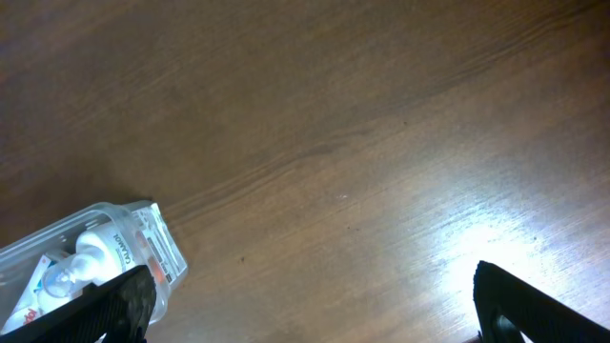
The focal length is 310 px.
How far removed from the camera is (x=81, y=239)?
0.980 ft

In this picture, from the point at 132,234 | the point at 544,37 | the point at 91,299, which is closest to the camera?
the point at 91,299

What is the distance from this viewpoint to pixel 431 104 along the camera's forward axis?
1.257 feet

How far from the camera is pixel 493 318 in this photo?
0.257 feet

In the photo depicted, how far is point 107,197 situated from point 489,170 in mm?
491

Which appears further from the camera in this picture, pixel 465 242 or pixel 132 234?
pixel 465 242

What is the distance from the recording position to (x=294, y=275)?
0.403 meters

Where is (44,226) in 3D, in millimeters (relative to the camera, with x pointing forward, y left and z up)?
(403, 339, -73)

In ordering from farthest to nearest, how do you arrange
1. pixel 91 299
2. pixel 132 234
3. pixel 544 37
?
pixel 544 37 > pixel 132 234 > pixel 91 299

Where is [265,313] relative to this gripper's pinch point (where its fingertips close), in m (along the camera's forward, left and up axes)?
(0.313, 0.048, -0.155)

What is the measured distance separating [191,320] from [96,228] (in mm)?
189

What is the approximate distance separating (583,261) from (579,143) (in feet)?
0.502

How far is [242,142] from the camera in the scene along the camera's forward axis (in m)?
0.390

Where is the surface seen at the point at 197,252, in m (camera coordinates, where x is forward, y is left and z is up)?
(0.402, 0.136, -0.107)

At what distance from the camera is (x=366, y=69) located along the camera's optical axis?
38.1 centimetres

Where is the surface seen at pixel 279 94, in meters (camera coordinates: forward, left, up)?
(0.385, 0.028, 0.094)

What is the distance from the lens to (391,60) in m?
0.380

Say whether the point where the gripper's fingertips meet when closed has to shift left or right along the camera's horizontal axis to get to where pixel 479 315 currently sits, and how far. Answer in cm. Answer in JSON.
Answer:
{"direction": "right", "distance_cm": 4.9}

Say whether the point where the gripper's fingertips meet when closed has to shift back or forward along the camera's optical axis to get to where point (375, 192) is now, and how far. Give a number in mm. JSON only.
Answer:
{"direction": "forward", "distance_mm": 298}

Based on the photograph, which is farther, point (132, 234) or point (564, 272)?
point (564, 272)

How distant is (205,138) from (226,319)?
0.240 m

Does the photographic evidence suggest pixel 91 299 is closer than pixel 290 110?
Yes

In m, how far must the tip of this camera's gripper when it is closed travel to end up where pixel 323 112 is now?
0.311

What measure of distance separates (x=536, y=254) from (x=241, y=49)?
458 mm

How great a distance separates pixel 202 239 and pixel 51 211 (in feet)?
0.663

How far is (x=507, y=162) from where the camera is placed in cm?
38.7

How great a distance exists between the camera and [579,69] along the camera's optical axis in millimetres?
377
